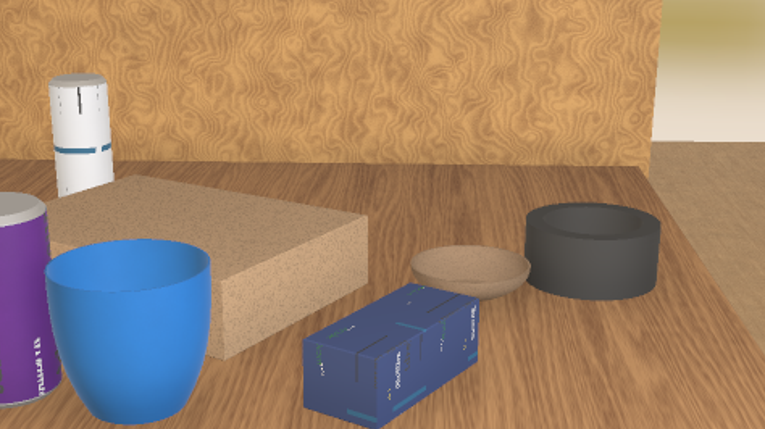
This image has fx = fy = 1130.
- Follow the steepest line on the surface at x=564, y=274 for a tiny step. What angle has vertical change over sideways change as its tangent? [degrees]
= 90
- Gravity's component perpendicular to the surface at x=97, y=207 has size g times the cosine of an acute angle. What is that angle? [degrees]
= 0
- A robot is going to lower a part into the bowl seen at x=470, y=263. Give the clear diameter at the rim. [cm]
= 9
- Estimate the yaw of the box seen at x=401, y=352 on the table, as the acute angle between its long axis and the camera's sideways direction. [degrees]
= 57
